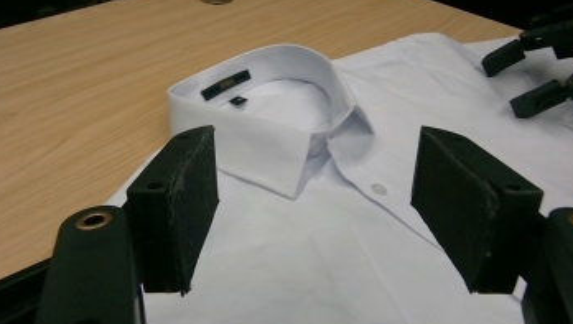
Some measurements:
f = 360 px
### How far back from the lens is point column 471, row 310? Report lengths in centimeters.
That's 20 cm.

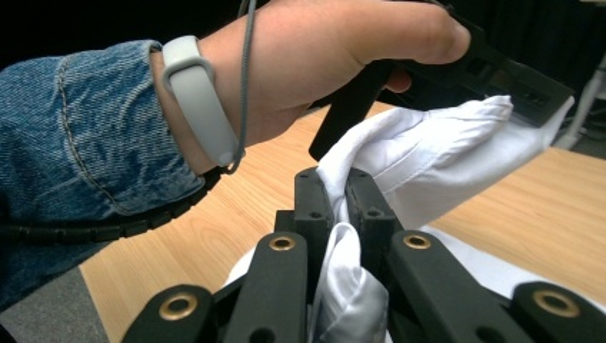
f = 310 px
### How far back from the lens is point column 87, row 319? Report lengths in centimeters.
That's 101 cm.

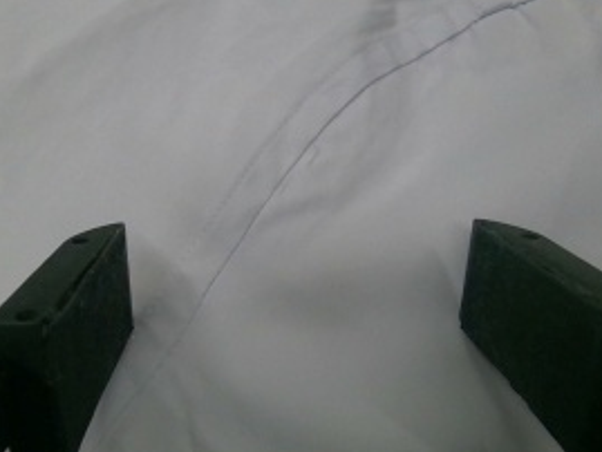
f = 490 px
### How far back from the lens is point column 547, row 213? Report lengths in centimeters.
That's 12 cm.

